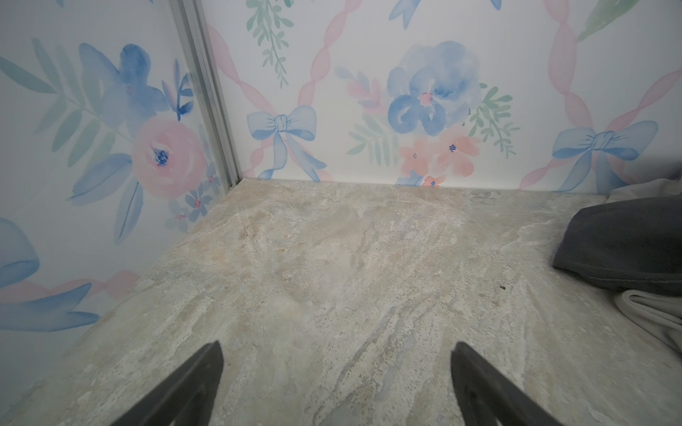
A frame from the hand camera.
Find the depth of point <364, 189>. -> approximately 448 millimeters
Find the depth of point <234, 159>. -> approximately 516 millimeters
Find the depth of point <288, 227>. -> approximately 360 millimeters
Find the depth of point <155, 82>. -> approximately 353 millimeters
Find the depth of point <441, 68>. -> approximately 391 millimeters
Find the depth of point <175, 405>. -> approximately 64 millimeters
